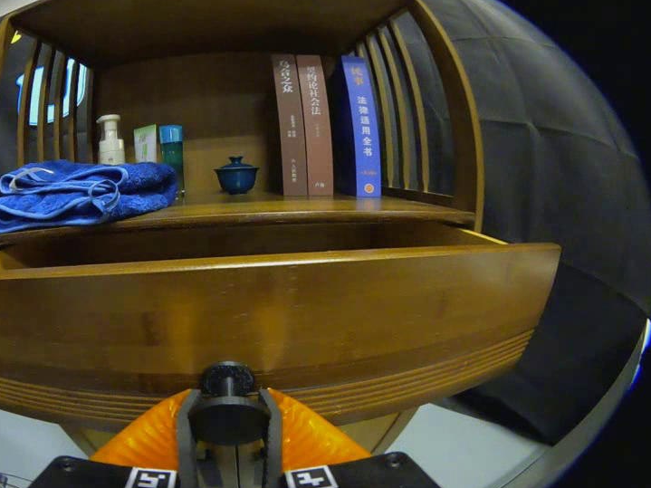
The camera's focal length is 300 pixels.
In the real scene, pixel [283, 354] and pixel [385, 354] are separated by 59 millimetres, point to point.
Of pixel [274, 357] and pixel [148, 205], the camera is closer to pixel [274, 357].
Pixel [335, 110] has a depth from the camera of 455 millimetres.
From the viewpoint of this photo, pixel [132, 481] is 39 millimetres away.
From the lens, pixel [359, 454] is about 75 millimetres away.
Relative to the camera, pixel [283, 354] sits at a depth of 134 millimetres.
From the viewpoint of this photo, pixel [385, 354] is 155 millimetres away.
